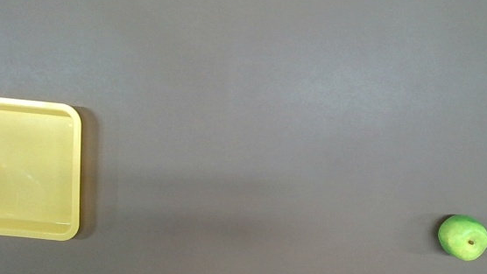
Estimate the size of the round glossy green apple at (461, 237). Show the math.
True size: about 7.7 cm
Edge pixels: (453, 255), (472, 218)
Size in pixels = sqrt((472 - 453)^2 + (255 - 218)^2) = 42 px
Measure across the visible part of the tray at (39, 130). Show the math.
True size: about 26.2 cm
Edge pixels: (40, 101), (40, 238)
Size in pixels = 238 - 101 = 137 px
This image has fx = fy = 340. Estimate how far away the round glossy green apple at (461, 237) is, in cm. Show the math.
Depth = focal length * true size / size in pixels = 340 * 7.7 / 42 = 62.3 cm
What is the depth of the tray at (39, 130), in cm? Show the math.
Depth = focal length * true size / size in pixels = 340 * 26.2 / 137 = 65.0 cm
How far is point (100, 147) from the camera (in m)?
0.656
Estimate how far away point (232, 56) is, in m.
0.631
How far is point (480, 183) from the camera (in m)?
0.654
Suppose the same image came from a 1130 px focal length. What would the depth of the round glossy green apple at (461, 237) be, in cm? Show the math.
Depth = focal length * true size / size in pixels = 1130 * 7.7 / 42 = 207.2 cm
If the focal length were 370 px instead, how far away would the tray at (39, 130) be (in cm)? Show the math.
Depth = focal length * true size / size in pixels = 370 * 26.2 / 137 = 70.8 cm
